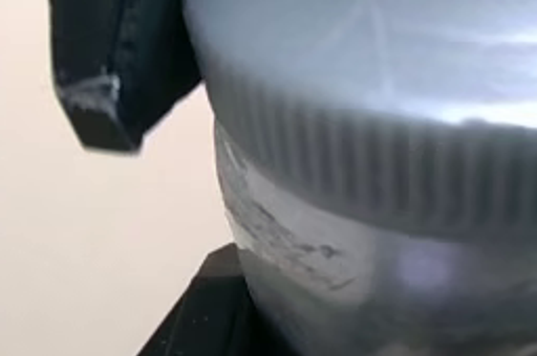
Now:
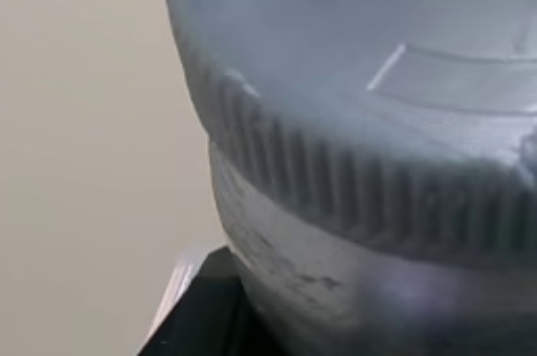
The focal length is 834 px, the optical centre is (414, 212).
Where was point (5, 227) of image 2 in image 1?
out of view
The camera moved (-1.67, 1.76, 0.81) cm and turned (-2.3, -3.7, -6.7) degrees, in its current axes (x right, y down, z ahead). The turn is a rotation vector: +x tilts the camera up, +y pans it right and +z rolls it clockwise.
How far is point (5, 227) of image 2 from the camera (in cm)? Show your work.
Match in image 1: out of view, so can't triangulate
Depth: about 31.4 cm
